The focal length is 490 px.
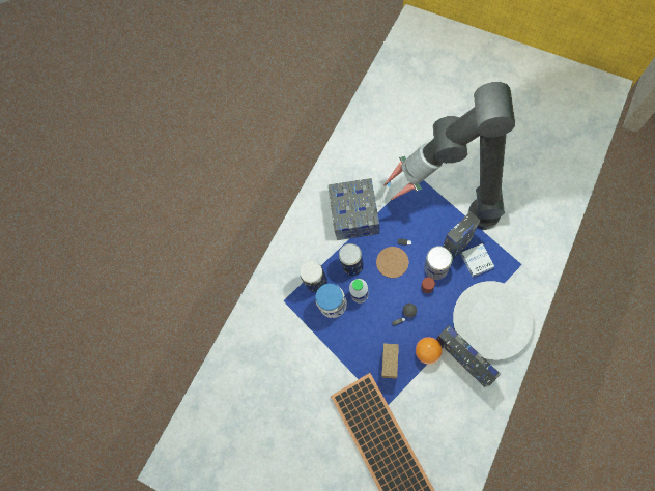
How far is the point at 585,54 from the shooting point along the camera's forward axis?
5.368 feet

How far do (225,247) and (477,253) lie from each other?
59.64 inches

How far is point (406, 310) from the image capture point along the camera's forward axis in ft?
4.68

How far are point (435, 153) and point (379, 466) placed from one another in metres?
0.84

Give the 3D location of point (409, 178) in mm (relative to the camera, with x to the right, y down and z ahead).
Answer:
(213, -172, 1257)

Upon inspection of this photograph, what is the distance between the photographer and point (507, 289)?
4.691 ft

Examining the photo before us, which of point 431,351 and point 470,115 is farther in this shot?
point 431,351

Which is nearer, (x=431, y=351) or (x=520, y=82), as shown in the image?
(x=431, y=351)

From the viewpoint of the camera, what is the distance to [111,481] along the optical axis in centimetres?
230.7

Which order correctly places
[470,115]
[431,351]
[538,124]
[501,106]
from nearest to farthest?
1. [501,106]
2. [470,115]
3. [431,351]
4. [538,124]

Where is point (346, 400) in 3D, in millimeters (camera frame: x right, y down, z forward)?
(55, 438, 1386)

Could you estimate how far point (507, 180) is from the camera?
156.5cm

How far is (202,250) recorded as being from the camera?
2630 millimetres

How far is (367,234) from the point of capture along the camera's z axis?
154.7 cm

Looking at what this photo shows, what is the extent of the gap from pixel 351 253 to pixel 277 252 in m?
0.28

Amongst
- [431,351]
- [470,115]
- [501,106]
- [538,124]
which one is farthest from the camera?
[538,124]

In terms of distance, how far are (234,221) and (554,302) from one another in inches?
66.40

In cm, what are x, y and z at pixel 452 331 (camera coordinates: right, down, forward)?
(34.6, 24.0, 133.6)

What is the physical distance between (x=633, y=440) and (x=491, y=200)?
1524 millimetres

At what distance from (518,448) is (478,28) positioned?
1.77 m

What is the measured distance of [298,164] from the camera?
8.963ft

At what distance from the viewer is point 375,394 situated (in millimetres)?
1382

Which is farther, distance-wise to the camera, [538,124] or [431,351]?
[538,124]
